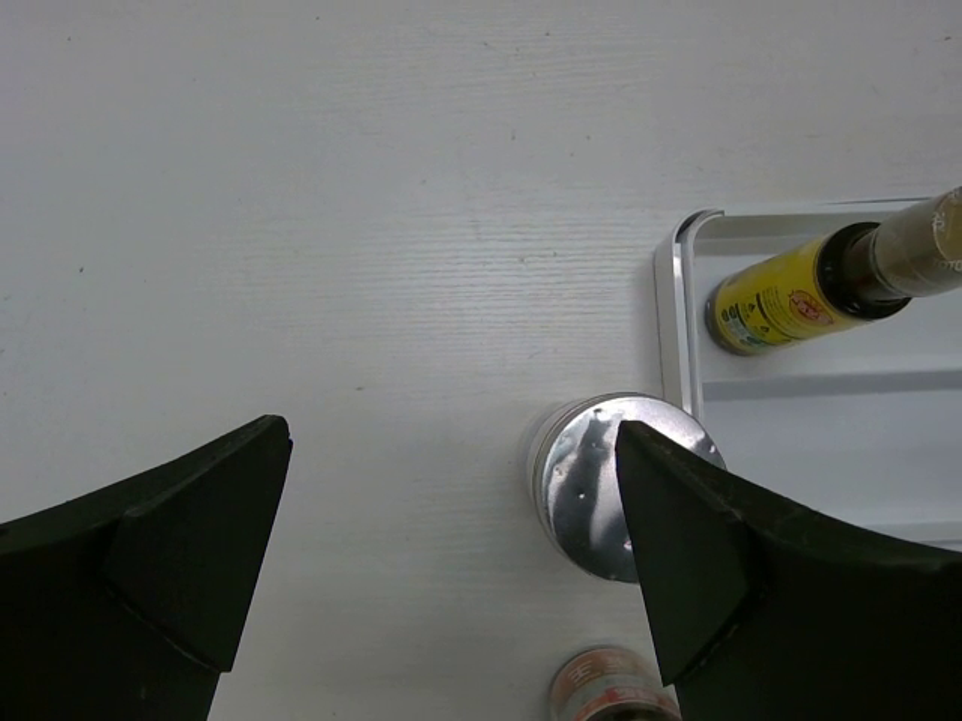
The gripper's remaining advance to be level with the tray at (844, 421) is 4 in.
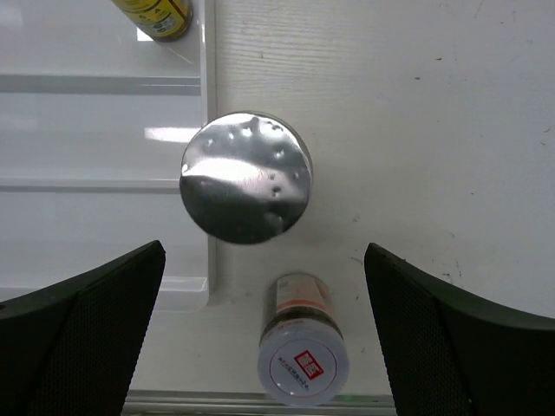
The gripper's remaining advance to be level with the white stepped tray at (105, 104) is 6 in.
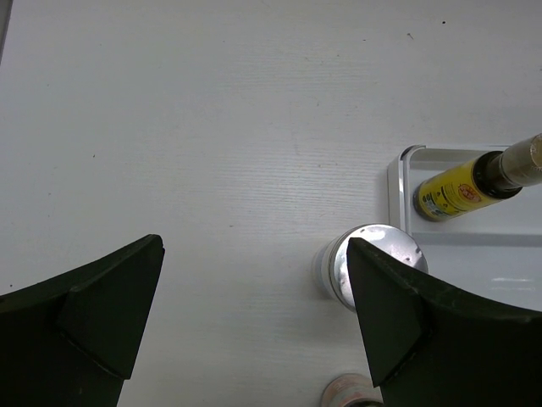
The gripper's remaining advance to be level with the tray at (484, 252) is 4 in.
